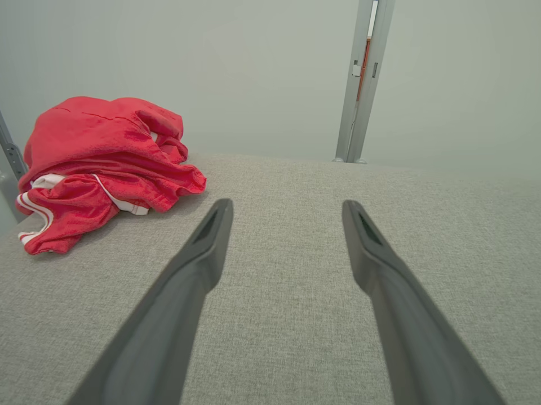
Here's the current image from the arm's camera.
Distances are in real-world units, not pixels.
Input: How much distance lies between pixel x=484, y=256 and pixel x=531, y=67, point to point?
Output: 68 cm
Input: Which has the larger depth value, pixel x=499, y=173 or pixel x=142, y=195?
Output: pixel x=499, y=173
Input: Work out how far pixel x=484, y=256 is from the camera's viewpoint.
Output: 27 cm
Input: Distance of pixel x=531, y=67 from the lens?
Output: 62 cm
Input: depth from camera for pixel x=74, y=117
Output: 29 cm
Input: Estimate the camera's range to pixel x=290, y=298.
Output: 23 cm
